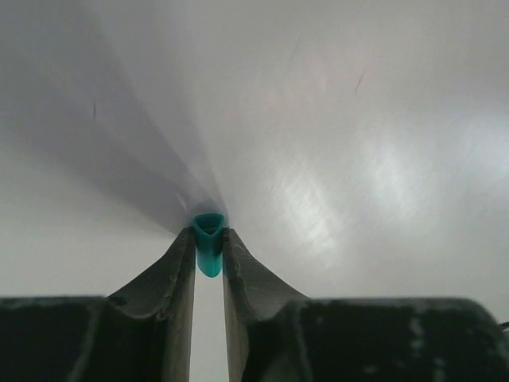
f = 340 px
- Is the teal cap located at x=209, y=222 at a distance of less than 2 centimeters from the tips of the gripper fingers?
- yes
